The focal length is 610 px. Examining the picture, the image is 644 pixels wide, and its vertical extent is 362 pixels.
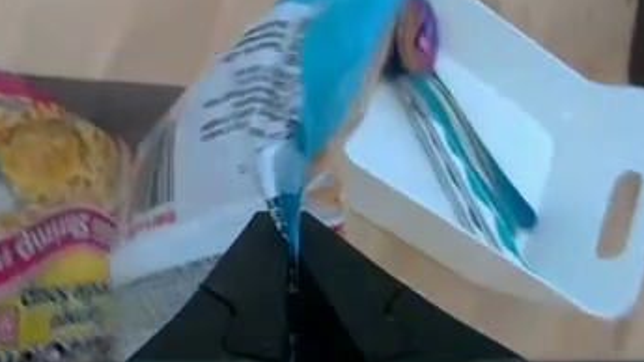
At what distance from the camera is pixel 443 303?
1.296 feet

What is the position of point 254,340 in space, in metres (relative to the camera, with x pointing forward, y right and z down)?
(0.064, -0.007, 0.016)

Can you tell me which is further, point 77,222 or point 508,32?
point 508,32

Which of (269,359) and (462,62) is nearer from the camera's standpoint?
(269,359)

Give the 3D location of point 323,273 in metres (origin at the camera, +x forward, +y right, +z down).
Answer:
(0.082, 0.000, 0.012)

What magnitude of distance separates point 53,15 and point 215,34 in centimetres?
9.2

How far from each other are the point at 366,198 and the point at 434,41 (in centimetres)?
11.4

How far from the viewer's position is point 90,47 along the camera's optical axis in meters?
0.309

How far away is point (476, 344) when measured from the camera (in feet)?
0.215

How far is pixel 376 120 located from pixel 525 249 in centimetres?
13.2

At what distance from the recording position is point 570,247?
397 millimetres

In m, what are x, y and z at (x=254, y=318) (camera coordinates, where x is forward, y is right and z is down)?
(0.068, -0.008, 0.015)

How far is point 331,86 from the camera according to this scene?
10.3 centimetres

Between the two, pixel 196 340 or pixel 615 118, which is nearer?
pixel 196 340

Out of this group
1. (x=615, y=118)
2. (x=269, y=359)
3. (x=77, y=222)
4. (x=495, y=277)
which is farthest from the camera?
(x=615, y=118)

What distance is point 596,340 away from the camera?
1.462 ft

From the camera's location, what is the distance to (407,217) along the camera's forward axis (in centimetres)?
33.5

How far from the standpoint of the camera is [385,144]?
1.253ft

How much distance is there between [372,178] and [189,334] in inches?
9.36

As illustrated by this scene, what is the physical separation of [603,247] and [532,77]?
0.136 m

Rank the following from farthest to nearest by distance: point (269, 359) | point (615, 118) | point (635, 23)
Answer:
1. point (635, 23)
2. point (615, 118)
3. point (269, 359)

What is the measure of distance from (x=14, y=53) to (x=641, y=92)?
13.97 inches

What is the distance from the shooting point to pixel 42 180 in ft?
0.697
